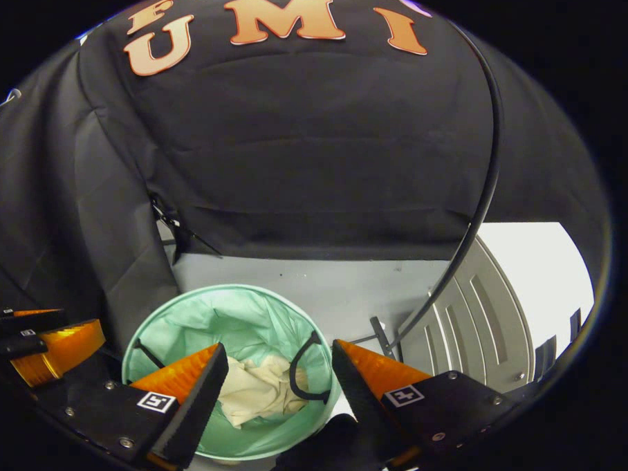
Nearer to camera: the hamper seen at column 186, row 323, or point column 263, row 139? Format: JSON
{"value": "hamper seen at column 186, row 323"}
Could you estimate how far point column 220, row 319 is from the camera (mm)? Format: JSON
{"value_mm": 431}
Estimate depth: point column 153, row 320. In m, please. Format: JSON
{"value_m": 0.328}
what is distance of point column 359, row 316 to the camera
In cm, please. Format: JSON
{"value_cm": 84.4}
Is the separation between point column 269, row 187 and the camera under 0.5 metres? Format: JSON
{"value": false}
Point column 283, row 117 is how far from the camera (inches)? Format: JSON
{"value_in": 27.7}
